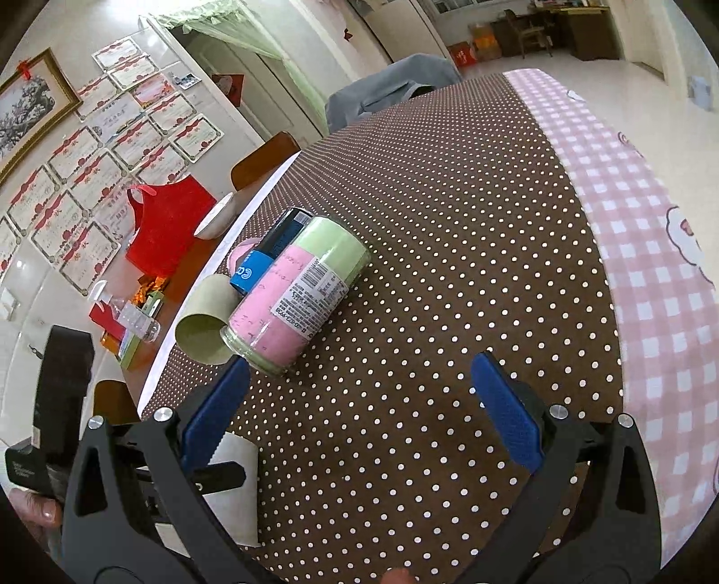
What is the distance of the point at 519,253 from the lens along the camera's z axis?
6.99 inches

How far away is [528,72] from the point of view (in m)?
0.370

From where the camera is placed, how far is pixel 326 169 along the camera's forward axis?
0.519 metres

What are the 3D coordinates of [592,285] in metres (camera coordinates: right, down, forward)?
(0.145, 0.005, 0.128)

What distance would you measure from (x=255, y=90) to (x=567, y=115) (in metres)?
2.479

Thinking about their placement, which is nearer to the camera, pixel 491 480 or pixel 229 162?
pixel 491 480

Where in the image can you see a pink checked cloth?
[628,216]

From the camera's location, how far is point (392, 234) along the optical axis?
272 mm

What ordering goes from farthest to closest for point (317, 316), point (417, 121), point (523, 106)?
point (417, 121)
point (523, 106)
point (317, 316)

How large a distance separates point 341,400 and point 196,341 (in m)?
0.210

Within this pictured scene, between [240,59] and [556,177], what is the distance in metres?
2.596

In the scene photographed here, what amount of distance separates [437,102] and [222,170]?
1235 millimetres

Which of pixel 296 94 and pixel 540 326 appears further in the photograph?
pixel 296 94

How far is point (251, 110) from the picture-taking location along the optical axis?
2006mm

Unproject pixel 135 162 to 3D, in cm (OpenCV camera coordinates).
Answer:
(-102.4, -52.2, 86.3)

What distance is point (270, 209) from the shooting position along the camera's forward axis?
55.7 cm

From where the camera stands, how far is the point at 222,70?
1.685 metres

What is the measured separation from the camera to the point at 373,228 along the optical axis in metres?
0.297
